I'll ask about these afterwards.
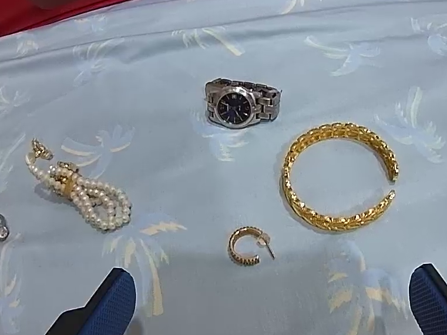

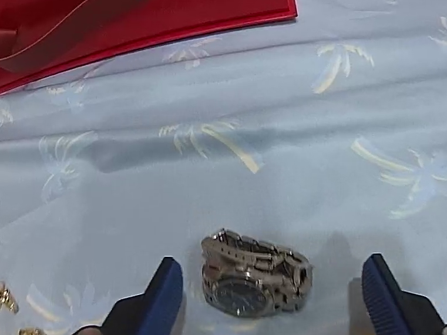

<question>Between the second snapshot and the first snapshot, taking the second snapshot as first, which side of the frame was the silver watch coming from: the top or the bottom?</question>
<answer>the bottom</answer>
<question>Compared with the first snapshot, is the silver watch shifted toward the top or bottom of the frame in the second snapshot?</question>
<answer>bottom</answer>
